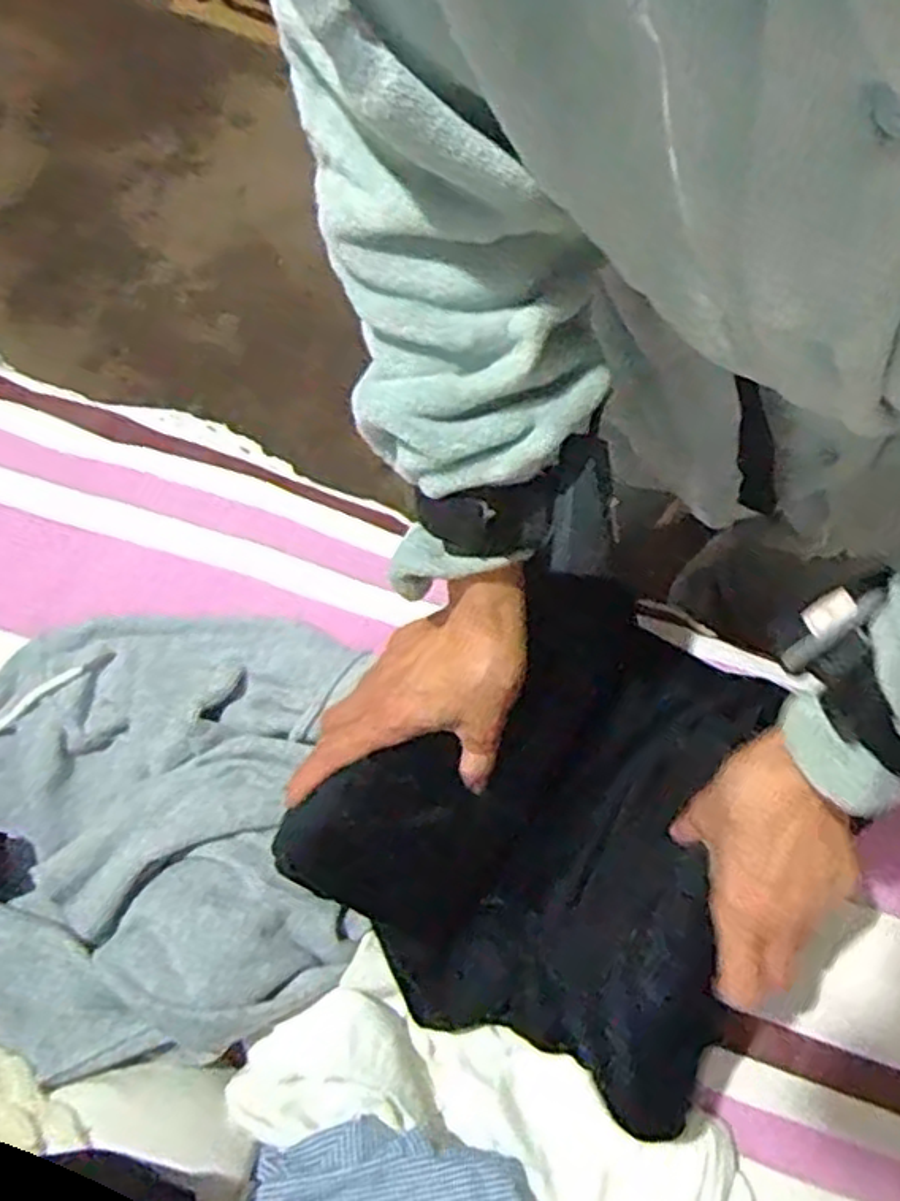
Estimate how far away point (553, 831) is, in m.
0.501
